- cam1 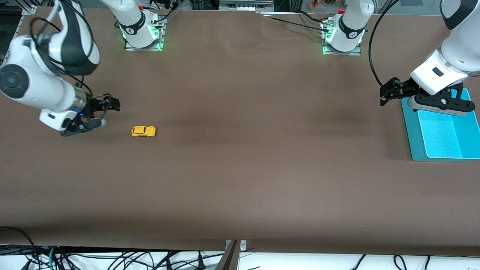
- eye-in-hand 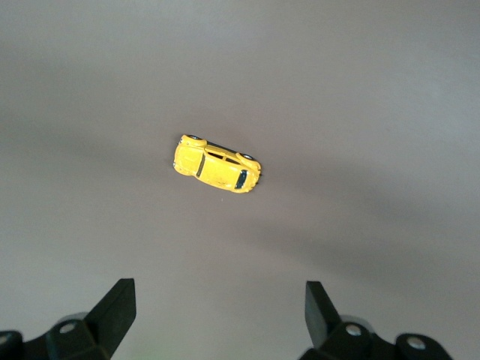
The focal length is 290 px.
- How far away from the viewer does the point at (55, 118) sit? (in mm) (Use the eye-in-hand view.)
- approx. 369 mm
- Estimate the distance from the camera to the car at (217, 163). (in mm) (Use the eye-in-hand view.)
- approx. 340 mm
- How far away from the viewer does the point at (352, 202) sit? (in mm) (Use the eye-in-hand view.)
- approx. 373 mm
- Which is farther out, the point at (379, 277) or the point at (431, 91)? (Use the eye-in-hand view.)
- the point at (379, 277)
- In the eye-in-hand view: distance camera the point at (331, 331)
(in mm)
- approx. 109 mm
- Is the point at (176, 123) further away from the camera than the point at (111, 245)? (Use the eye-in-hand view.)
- no
